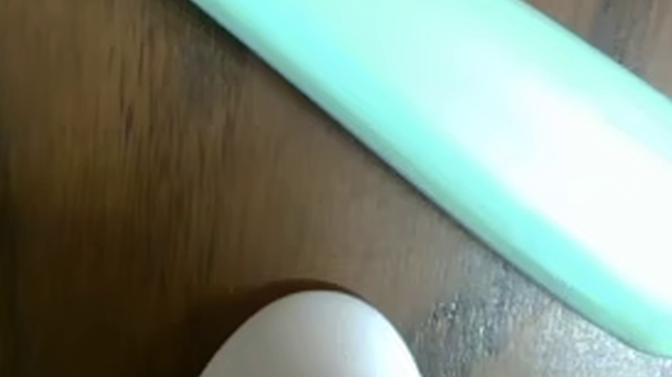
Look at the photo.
- What's the distance between pixel <134, 62> and pixel <70, 311>?
A. 47 millimetres
B. 29 millimetres
- B. 29 millimetres
- Could you work out the distance between pixel <427, 370> and pixel <626, 220>?
A. 26 millimetres
B. 48 millimetres
C. 86 millimetres
D. 15 millimetres
- A. 26 millimetres
- Measure the straight-line distance from pixel <11, 190> to pixel <48, 154>. (Unit: mm) A rough figure will do.
- 6 millimetres.
